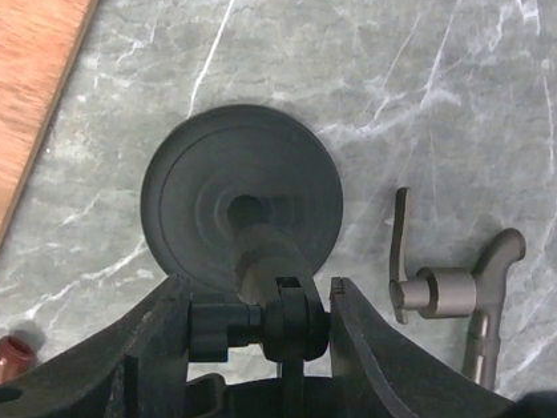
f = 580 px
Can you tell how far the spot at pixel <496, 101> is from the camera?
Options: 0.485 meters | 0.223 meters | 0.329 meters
0.329 meters
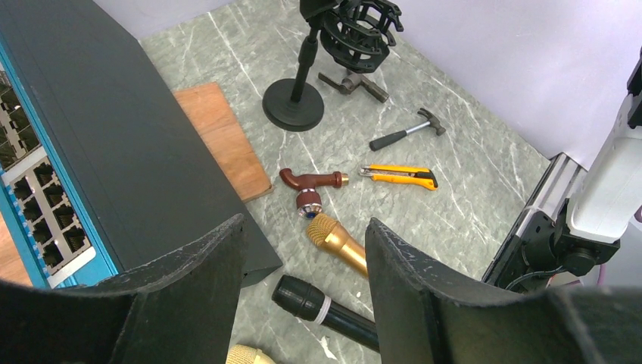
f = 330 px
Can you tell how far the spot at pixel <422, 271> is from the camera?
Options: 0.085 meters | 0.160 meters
0.085 meters
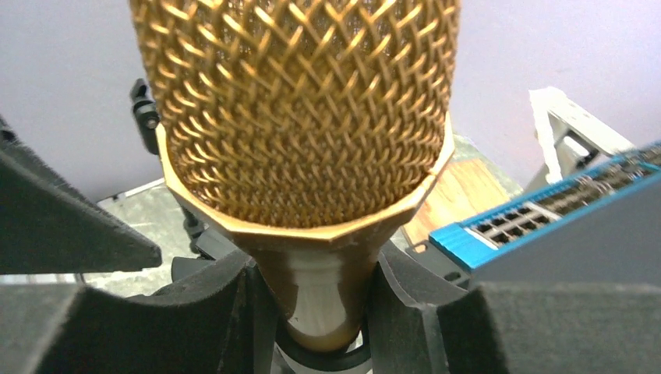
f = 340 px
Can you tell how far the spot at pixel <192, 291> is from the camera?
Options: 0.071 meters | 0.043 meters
0.071 meters
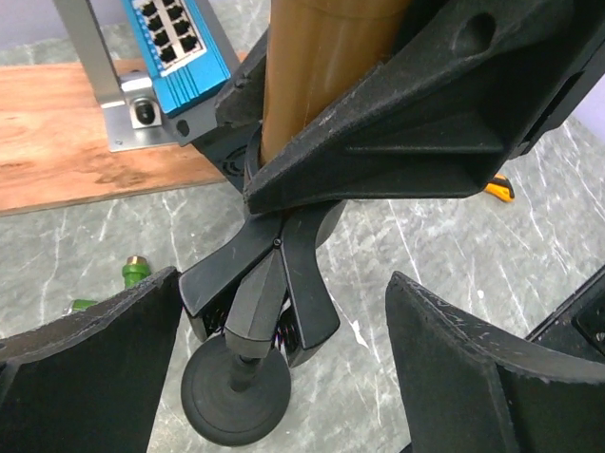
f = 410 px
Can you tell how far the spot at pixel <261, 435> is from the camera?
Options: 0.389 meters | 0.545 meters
0.389 meters
